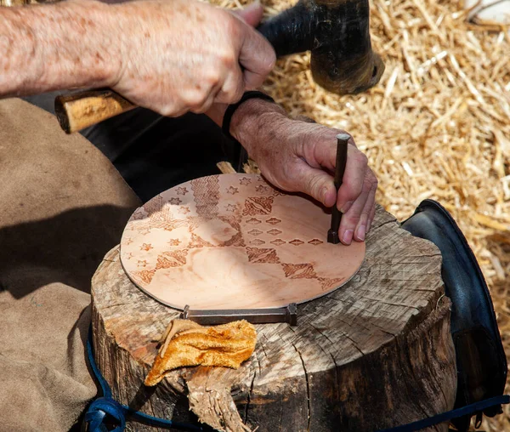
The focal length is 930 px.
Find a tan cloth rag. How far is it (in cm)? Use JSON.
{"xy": [202, 347], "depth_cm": 78.6}
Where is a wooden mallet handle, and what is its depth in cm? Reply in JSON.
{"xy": [89, 108], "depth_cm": 81.2}
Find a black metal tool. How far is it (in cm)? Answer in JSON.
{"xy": [243, 315], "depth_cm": 82.7}
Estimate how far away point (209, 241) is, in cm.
93.8
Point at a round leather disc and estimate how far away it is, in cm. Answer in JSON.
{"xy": [235, 247], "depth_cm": 93.1}
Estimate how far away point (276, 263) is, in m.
0.905
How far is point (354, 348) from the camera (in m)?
0.806
